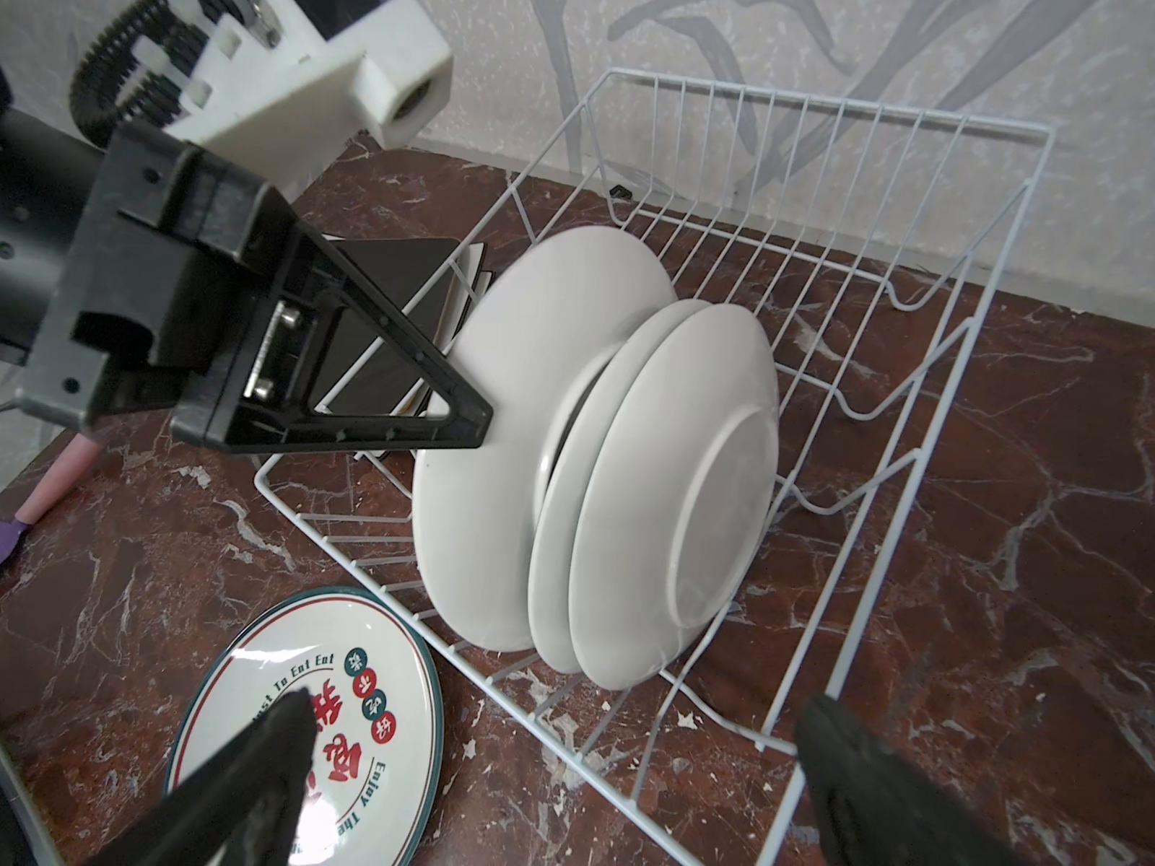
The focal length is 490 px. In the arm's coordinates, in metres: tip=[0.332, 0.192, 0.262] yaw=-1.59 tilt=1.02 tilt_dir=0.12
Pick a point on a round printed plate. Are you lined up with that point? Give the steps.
Round printed plate: at (332, 644)
Spot straight below the gripper: (630, 737)
Error right in the picture ≈ -0.218 m
Error up in the picture ≈ 0.059 m
Picture right, in the arm's axes = (cos(yaw), sin(yaw)) = (cos(-1.59), sin(-1.59)) = (-0.019, -1.000)
Picture up, in the arm's axes = (-sin(yaw), cos(yaw)) = (1.000, -0.019)
Move = error right × picture right + error up × picture up = -0.218 × (-0.019, -1.000) + 0.059 × (1.000, -0.019) = (0.063, 0.217) m
Goal = tip + move = (0.332, 0.192) + (0.063, 0.217) = (0.395, 0.409) m
Distance to move = √(0.063² + 0.217²) = 0.226 m
Lined up (within 0.02 m)? 0.226 ≥ 0.02, so no
